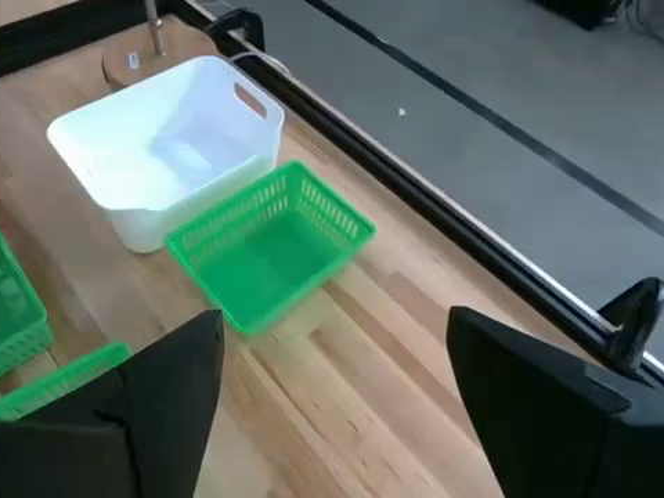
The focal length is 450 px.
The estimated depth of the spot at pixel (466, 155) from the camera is 197.9cm.
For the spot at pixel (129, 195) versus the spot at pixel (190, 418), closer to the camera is the spot at pixel (190, 418).
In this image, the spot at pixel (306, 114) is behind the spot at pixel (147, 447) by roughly 48.6cm.
